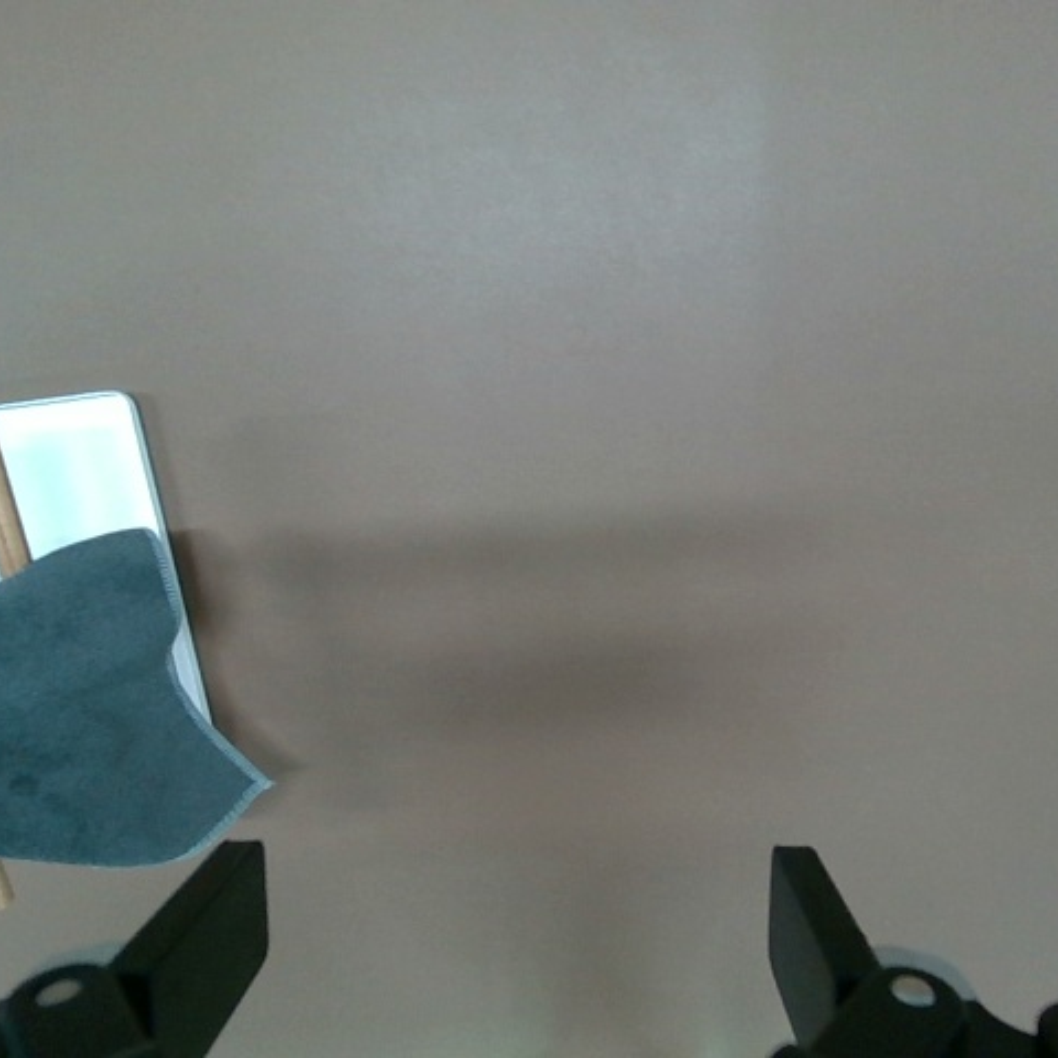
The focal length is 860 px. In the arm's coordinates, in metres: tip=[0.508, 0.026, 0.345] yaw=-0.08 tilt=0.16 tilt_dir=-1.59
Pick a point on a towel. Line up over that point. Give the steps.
Towel: at (45, 715)
Where the gripper would land: (553, 497)
Offset right in the image ≈ -0.245 m
Offset up in the image ≈ -0.077 m
Image right, in the arm's axes = (cos(yaw), sin(yaw)) = (cos(-0.08), sin(-0.08)) = (0.997, -0.080)
Image up, in the arm's axes = (-sin(yaw), cos(yaw)) = (0.080, 0.997)
Move = offset right × image right + offset up × image up = -0.245 × (0.997, -0.080) + (-0.077) × (0.080, 0.997) = (-0.250, -0.057) m
New position = tip + move = (0.508, 0.026) + (-0.250, -0.057) = (0.258, -0.031) m
Length of the move = √((-0.250)² + (-0.057)²) = 0.256 m
Lined up already (within 0.02 m)? 0.256 ≥ 0.02, so no
